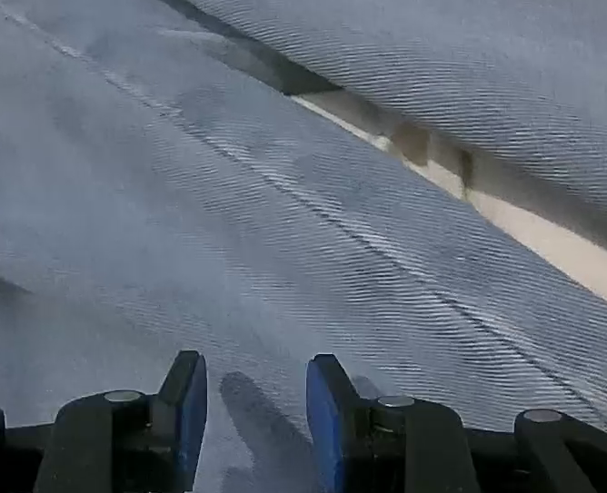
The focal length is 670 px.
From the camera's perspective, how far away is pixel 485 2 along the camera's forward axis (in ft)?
0.665

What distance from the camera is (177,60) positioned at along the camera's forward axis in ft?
0.770

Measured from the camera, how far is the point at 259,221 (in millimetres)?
205

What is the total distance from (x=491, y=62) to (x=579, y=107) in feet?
0.099

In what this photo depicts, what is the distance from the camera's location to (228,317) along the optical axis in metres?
0.209

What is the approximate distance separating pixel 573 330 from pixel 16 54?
238 mm

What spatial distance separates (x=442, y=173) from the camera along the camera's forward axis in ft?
0.687

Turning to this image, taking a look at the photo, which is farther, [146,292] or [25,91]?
[25,91]

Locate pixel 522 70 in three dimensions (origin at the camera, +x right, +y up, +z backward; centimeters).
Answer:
(6.4, 5.0, -18.3)

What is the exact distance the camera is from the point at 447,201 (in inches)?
7.37

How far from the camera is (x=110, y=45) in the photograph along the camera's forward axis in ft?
0.806

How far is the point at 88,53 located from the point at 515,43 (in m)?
0.158

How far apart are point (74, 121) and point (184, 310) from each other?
90mm

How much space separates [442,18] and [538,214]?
0.068 meters

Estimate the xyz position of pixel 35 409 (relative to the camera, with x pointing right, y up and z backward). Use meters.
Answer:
(-0.104, -0.065, -0.243)

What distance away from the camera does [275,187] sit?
20.1 cm

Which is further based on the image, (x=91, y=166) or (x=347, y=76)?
(x=91, y=166)

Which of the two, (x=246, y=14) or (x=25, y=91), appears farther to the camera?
(x=25, y=91)

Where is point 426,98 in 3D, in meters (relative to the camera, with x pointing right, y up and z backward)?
(0.037, 0.044, -0.195)

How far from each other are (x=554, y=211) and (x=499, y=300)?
0.154ft

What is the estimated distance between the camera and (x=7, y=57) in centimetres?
26.3
